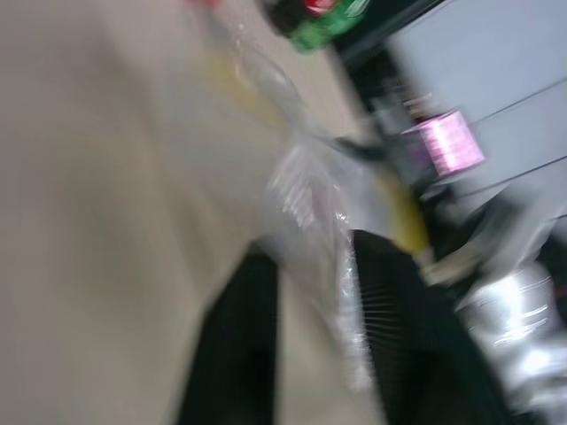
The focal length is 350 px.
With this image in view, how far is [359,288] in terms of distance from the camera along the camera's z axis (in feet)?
0.258

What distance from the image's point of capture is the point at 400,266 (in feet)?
0.253

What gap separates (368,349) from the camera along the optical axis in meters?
0.076

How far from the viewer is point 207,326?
0.230 ft

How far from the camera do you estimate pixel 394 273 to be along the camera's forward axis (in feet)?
0.247
